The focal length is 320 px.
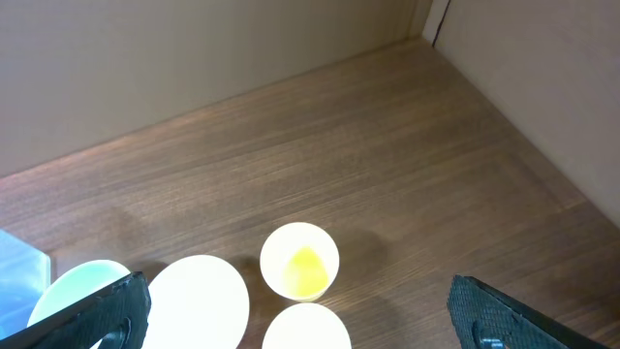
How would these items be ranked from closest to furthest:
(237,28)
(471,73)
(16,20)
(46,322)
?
(46,322) → (16,20) → (237,28) → (471,73)

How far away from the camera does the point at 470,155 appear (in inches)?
18.03

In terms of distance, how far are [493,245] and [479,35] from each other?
13.09 inches

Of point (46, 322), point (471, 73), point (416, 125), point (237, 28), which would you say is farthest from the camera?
point (471, 73)

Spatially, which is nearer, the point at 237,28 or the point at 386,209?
the point at 386,209

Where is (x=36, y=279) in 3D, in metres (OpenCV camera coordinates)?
(-0.343, 0.134, 0.394)

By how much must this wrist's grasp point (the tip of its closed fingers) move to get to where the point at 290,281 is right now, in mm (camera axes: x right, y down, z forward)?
(-20, 95, 281)

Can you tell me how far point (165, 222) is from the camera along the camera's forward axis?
433 mm

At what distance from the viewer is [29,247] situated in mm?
407

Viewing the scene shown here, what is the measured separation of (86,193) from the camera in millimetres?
467

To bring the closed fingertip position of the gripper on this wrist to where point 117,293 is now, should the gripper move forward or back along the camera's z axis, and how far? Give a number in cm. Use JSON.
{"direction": "back", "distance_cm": 1.7}

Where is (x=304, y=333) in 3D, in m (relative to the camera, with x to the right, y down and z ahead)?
(-0.002, 0.151, 0.296)

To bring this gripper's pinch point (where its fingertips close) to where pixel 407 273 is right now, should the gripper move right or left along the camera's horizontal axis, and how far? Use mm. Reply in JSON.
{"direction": "right", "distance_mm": 120}

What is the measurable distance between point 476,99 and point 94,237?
61.5cm

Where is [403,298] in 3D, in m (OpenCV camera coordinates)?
(0.111, 0.144, 0.361)

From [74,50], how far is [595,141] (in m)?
0.662

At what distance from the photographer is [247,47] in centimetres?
48.9

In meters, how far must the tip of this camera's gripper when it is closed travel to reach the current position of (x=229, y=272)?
0.280

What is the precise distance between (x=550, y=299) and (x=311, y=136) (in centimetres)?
36.4

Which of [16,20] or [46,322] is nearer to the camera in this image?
[46,322]

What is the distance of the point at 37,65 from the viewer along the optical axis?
0.388 meters

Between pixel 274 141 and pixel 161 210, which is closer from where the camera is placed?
pixel 161 210

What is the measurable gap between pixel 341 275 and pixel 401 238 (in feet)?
0.296

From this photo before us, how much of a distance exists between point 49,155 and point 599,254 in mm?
778

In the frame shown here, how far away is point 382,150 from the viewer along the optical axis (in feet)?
1.552

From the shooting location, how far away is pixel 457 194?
1.400 feet

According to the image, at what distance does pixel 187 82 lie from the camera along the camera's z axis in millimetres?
494
